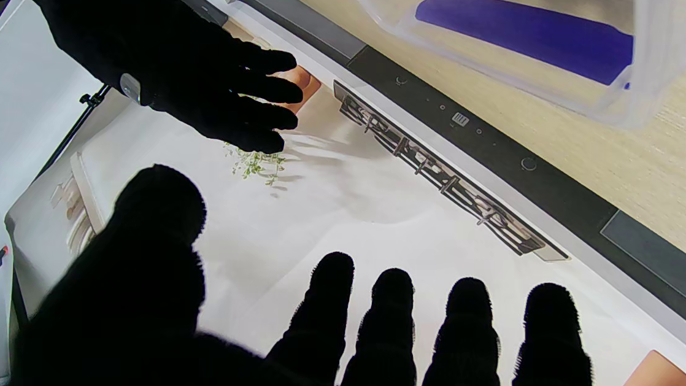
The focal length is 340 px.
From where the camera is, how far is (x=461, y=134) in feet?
1.790

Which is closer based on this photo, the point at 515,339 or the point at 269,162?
the point at 515,339

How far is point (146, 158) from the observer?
0.874 metres

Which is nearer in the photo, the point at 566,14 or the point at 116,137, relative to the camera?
the point at 566,14

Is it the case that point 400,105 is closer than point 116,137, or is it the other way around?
point 400,105

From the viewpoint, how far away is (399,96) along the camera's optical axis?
61.0 centimetres

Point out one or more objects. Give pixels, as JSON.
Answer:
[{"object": "container", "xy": [533, 32]}]

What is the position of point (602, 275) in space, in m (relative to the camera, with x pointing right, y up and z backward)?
(0.342, -0.109, -0.439)

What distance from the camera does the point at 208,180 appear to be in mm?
772

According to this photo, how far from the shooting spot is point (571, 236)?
0.462m

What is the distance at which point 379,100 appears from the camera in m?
0.625

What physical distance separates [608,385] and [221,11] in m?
1.193

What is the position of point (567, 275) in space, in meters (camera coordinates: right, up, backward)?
(0.315, -0.115, -0.468)

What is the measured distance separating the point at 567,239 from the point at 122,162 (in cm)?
101.7

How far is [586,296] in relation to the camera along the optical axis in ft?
1.489

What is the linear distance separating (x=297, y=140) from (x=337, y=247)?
0.253m

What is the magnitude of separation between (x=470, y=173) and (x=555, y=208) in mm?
126

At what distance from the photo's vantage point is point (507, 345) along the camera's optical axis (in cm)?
46.8
